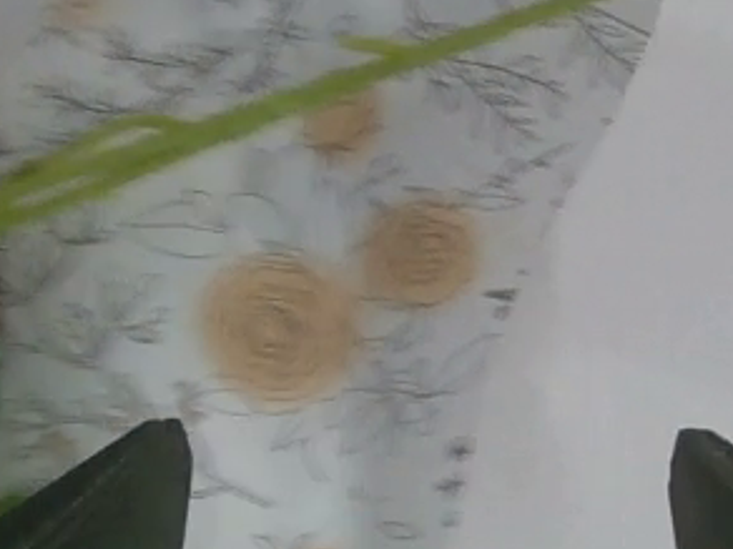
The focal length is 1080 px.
**Question:** Tell me if the spot at <553, 437> is nearer to the camera than 21 centimetres.
**Answer:** no

**Question:** What depth does the camera see the spot at <518, 254> at?
**Answer:** Approximately 26.2 centimetres.

**Question:** Tell me how far it is between the spot at <217, 312> and the spot at <84, 231>.
**Answer:** Straight line: 3.8 centimetres.

